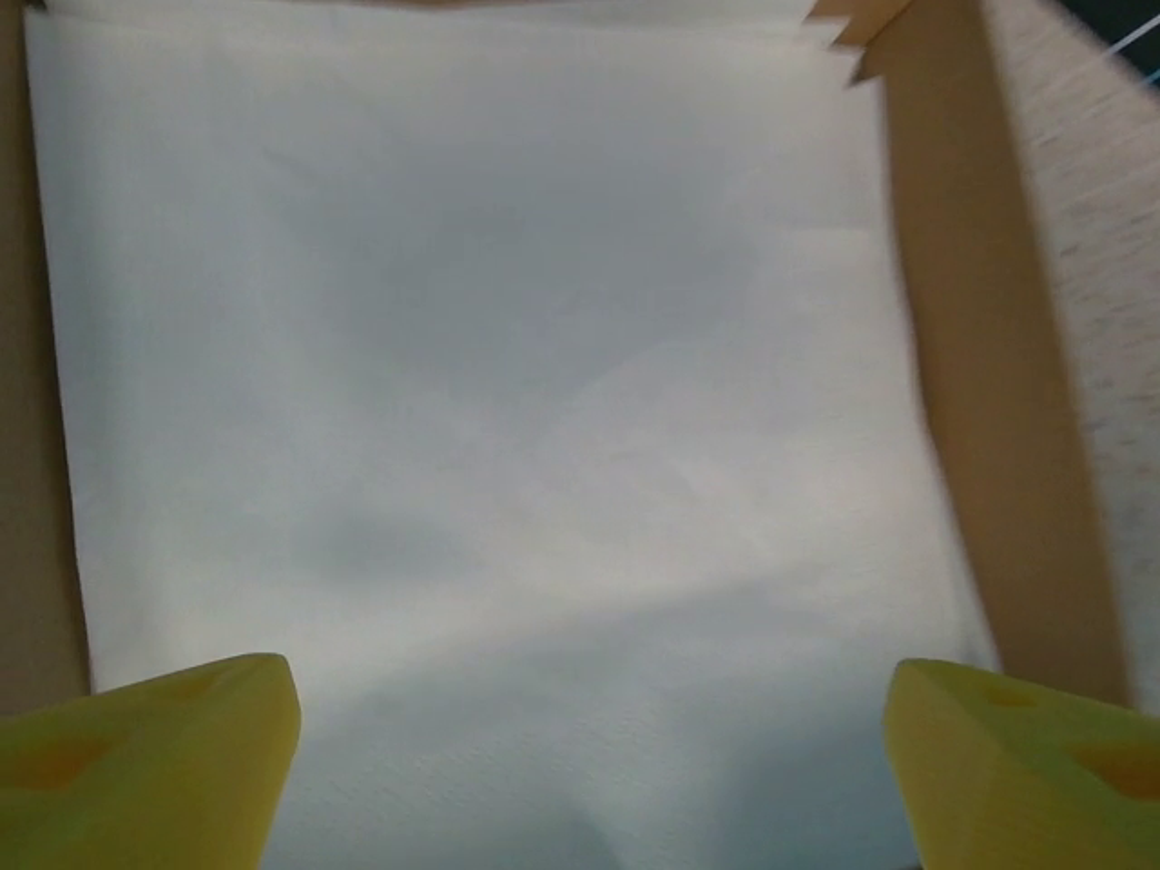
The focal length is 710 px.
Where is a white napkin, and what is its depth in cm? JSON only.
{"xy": [484, 343], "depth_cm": 16.4}
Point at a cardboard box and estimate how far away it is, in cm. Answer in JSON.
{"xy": [997, 390], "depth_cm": 17.5}
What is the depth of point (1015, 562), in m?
0.18
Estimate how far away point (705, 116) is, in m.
0.18
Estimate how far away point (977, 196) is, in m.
0.17
